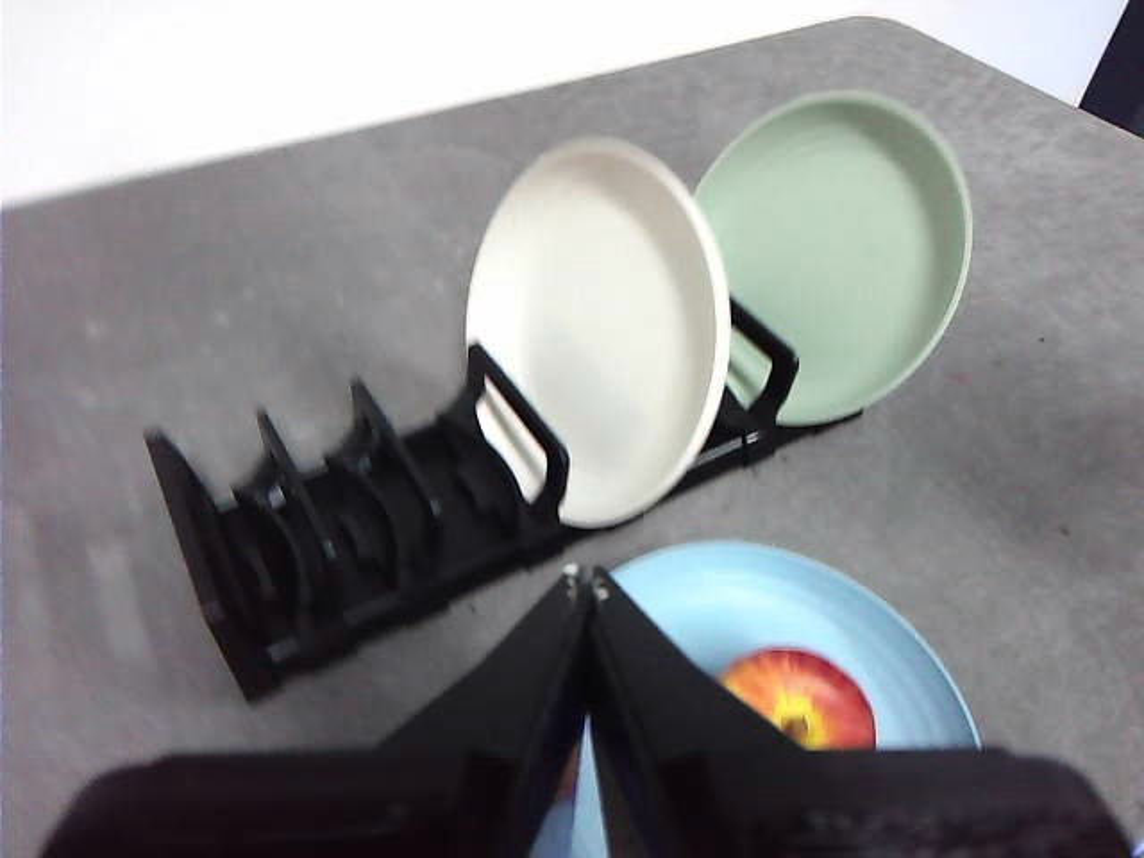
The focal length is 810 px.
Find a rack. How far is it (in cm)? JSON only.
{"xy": [328, 555], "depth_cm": 36.7}
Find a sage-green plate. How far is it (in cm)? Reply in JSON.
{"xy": [835, 204], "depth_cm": 51.1}
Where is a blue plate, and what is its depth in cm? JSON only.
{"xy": [724, 599], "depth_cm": 43.0}
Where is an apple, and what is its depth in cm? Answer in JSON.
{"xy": [792, 687], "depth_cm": 37.2}
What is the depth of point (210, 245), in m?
0.64
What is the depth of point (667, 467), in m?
0.39
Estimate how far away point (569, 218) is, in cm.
45.7
